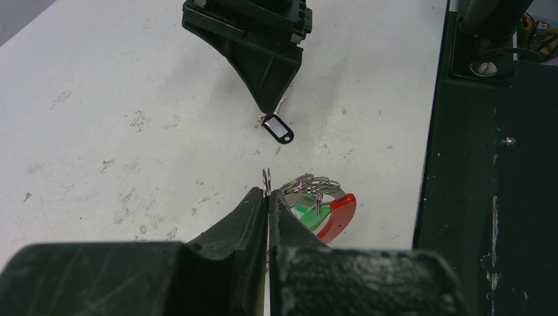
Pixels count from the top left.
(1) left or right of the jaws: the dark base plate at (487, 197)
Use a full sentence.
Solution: Horizontally, the dark base plate at (487, 197) is offset from the gripper to the right.
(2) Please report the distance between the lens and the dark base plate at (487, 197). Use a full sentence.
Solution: The depth at the dark base plate at (487, 197) is 0.276 meters.
